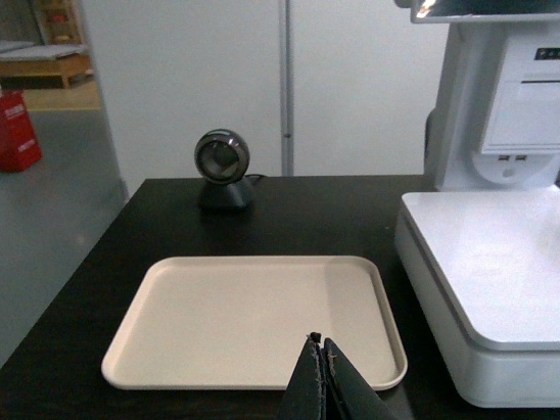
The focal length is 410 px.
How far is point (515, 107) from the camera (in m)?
0.524
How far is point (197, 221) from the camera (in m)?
0.678
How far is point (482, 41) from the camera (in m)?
0.516
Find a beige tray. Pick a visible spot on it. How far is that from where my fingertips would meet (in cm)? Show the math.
Where the fingertips would meet: at (318, 346), depth: about 10.0 cm
Beige tray: at (212, 322), depth: about 47.0 cm
Forward = object depth - fingertip depth = 47.0 - 10.0 = 37.0 cm
Right of the fingertips: about -8.9 cm
Down from the fingertips: about 5.6 cm
Straight-line distance = sqrt(forward^2 + right^2 + down^2) = sqrt(37.0^2 + (-8.9)^2 + 5.6^2) = 38.5 cm
